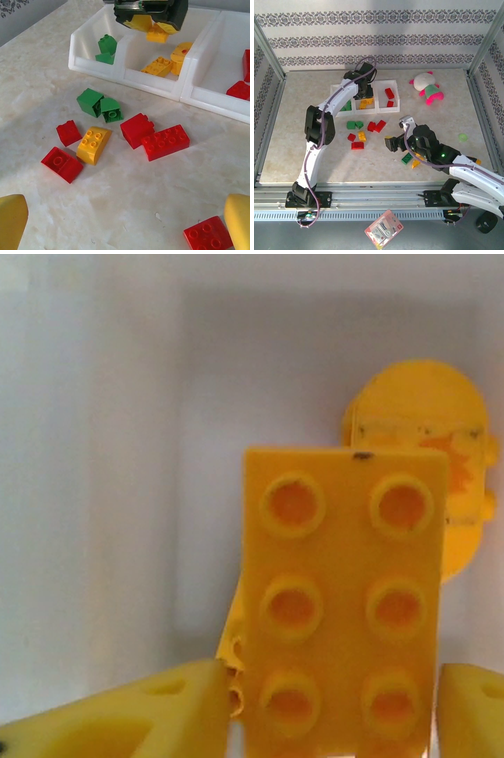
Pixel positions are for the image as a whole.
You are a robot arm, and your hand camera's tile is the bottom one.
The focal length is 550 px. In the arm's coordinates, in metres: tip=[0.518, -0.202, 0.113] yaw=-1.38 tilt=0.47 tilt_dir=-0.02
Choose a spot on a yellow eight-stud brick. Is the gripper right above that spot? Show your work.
Yellow eight-stud brick: at (338, 626)
Spot straight below the gripper: (334, 689)
Gap right in the picture ≈ 0.000 m
Gap up in the picture ≈ 0.013 m
Picture right, in the arm's axes = (cos(yaw), sin(yaw)) = (cos(-1.38), sin(-1.38)) = (0.190, -0.982)
Picture up, in the arm's axes = (-sin(yaw), cos(yaw)) = (0.982, 0.190)
Move = gap right × picture right + gap up × picture up = 0.000 × (0.190, -0.982) + 0.013 × (0.982, 0.190) = (0.013, 0.002) m
Target = tip + move = (0.518, -0.202) + (0.013, 0.002) = (0.531, -0.200) m
Distance to move = √(0.013² + 0.002²) = 0.013 m
Lined up (within 0.02 m)? 0.013 < 0.02, so yes
